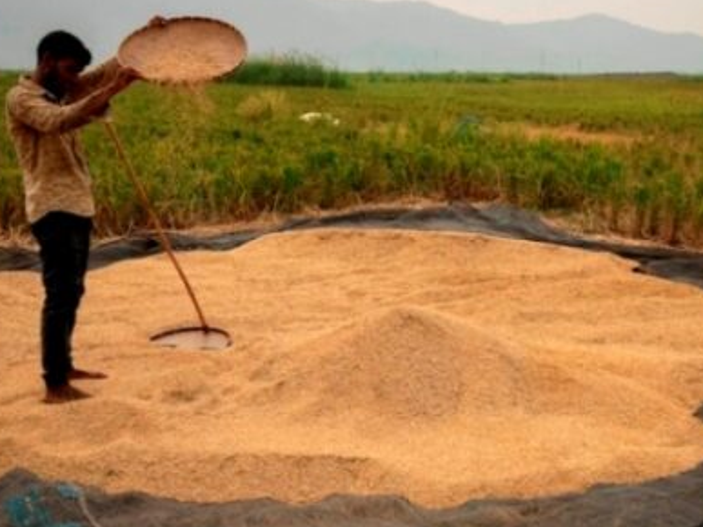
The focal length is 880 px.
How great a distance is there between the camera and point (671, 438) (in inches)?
118

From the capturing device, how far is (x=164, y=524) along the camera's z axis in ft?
7.86

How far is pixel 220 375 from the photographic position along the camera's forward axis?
366 cm

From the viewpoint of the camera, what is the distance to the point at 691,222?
19.0 ft

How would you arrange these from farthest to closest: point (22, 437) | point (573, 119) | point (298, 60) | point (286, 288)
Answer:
point (298, 60) → point (573, 119) → point (286, 288) → point (22, 437)

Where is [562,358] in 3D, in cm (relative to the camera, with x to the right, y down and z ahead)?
(88, 40, 365)

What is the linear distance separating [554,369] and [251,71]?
79.7 feet

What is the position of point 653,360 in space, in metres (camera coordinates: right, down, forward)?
(1.27, 0.41, 3.65)

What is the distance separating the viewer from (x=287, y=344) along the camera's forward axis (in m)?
3.87

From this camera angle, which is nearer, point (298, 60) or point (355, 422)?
point (355, 422)

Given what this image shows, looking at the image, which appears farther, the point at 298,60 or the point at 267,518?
the point at 298,60

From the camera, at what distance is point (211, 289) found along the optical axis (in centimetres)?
500

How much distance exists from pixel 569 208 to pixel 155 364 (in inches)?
162

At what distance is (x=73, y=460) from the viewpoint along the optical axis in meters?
2.86

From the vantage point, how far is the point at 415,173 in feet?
24.1

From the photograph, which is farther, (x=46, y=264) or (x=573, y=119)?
(x=573, y=119)

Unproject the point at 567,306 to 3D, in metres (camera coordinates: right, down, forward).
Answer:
(1.14, 0.23, 4.60)

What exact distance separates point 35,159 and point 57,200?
0.58 feet

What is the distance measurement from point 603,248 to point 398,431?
114 inches

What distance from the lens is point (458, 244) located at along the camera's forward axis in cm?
561

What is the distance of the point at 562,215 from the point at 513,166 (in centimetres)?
73

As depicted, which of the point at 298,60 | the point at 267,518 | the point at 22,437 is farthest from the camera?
the point at 298,60

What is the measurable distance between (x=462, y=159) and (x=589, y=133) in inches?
263
